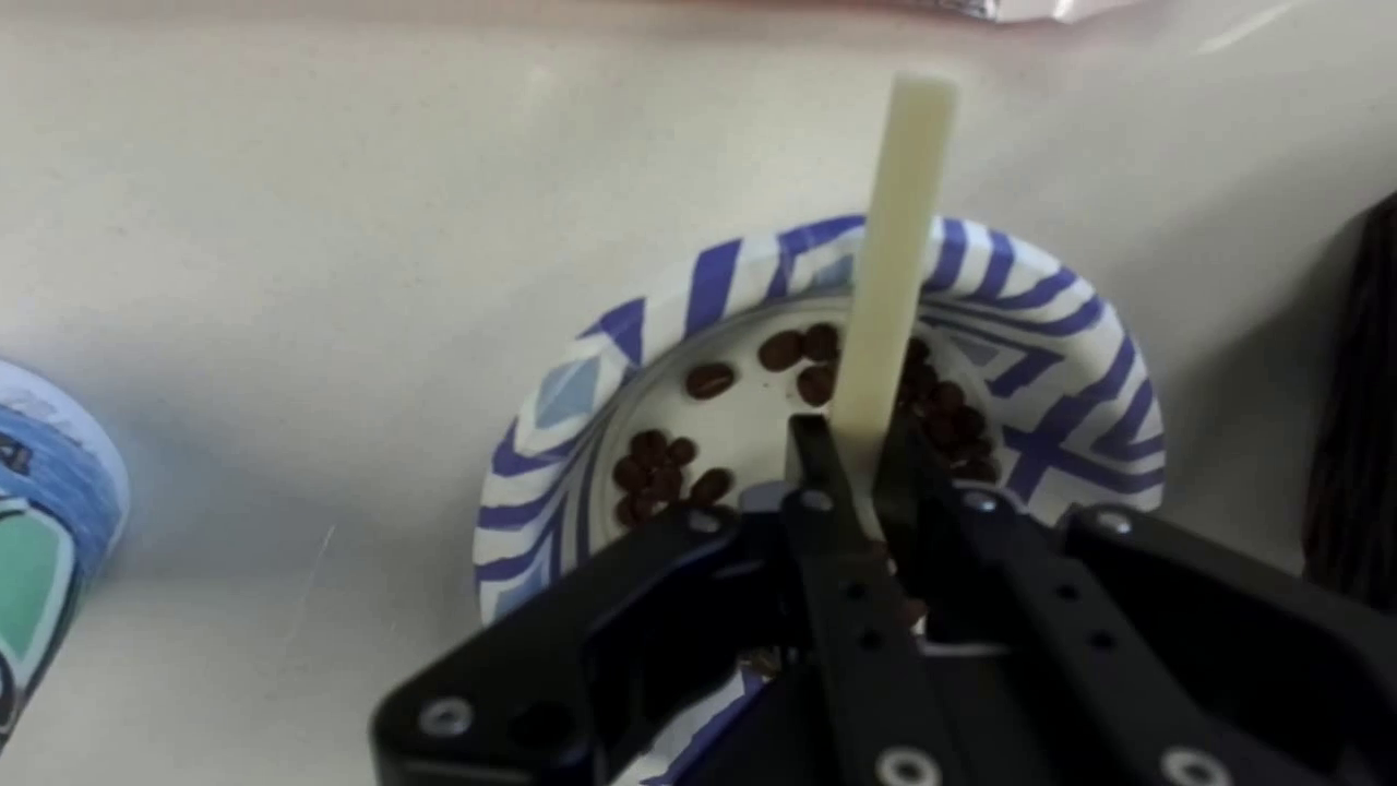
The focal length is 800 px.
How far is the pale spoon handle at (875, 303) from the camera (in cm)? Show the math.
Actual size ≈ 1.1 cm
Opposite edges: (852, 299), (915, 310)
Size in pixels = √((915 - 852)² + (310 - 299)²) = 64 px
Distance = focal length × actual size / size in pixels = 800 × 1.1 / 64 = 13.8 cm
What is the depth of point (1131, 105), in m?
0.171
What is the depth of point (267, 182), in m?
0.151
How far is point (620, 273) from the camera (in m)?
0.170
